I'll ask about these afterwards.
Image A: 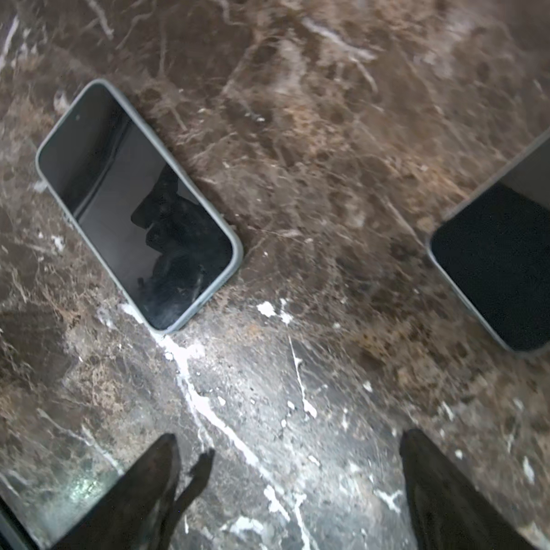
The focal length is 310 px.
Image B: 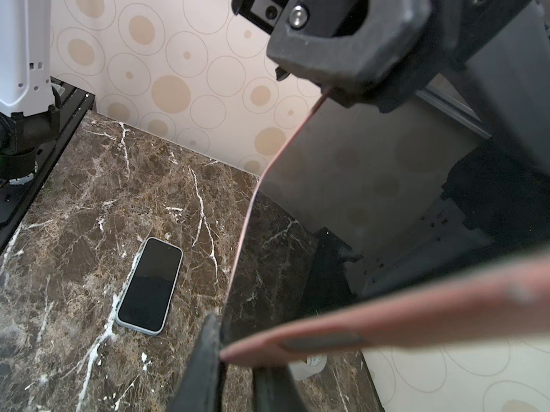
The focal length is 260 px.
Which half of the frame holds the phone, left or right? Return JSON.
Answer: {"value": "left"}
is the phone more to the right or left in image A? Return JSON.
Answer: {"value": "left"}
